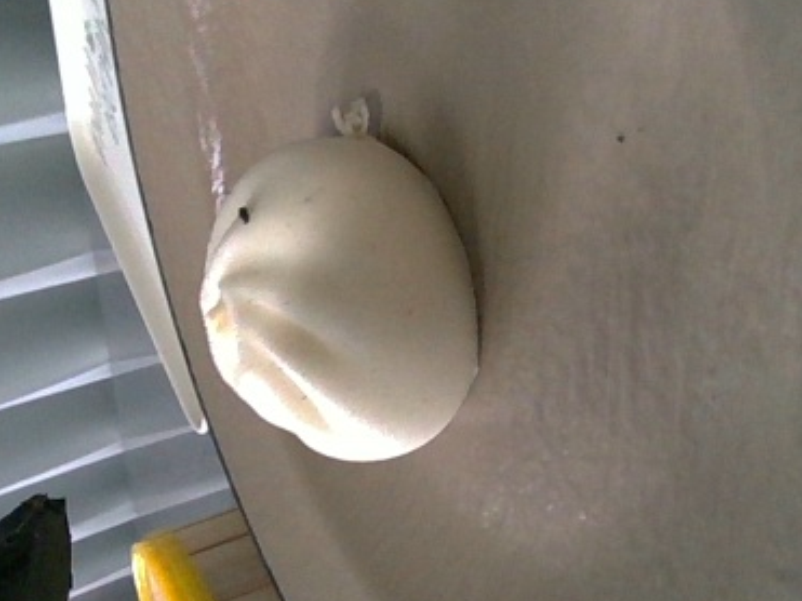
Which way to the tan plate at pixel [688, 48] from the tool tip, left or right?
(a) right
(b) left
a
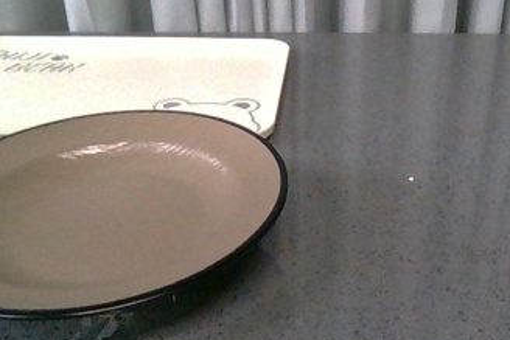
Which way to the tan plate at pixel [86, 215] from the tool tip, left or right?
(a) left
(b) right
a
